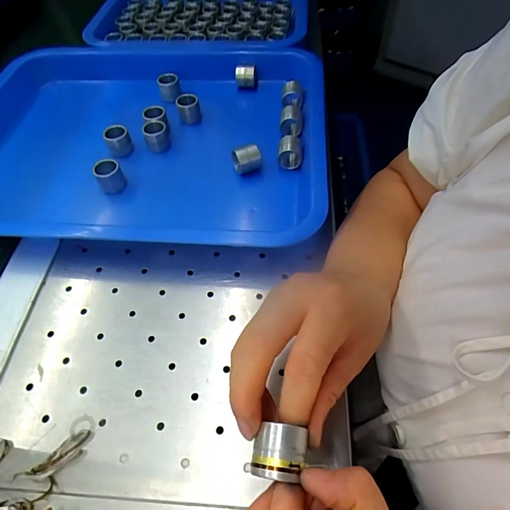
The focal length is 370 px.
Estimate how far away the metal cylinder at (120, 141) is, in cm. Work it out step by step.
Endpoints: (111, 125), (125, 157)
Real span ≈ 3.7 cm
Span in pixels = sqrt((125 - 111)^2 + (157 - 125)^2) = 35 px
Depth = focal length * real span / span in pixels = 370 * 3.7 / 35 = 39.1 cm
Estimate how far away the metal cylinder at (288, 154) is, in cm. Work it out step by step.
Endpoints: (290, 134), (290, 170)
Real span ≈ 3.5 cm
Span in pixels = 170 - 134 = 36 px
Depth = focal length * real span / span in pixels = 370 * 3.5 / 36 = 36.0 cm
